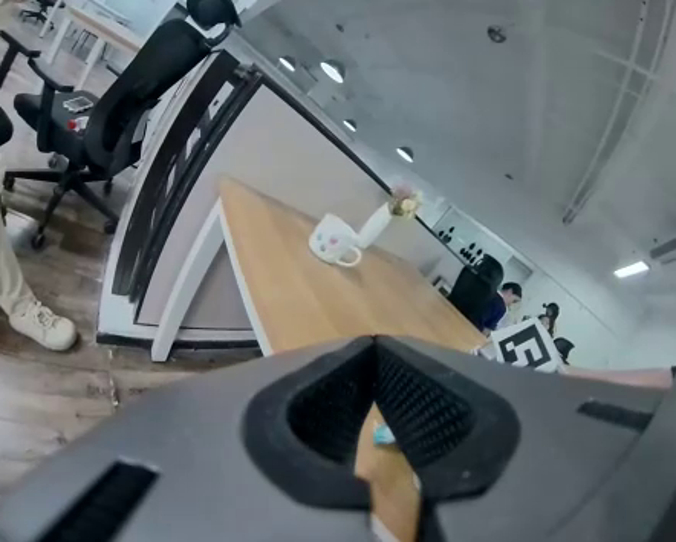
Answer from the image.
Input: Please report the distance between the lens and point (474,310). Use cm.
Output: 151.8
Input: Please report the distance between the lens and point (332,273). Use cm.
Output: 53.0
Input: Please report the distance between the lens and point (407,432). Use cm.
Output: 9.2
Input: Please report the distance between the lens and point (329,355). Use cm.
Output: 9.9
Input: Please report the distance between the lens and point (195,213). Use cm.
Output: 55.0
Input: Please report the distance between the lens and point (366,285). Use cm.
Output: 60.7
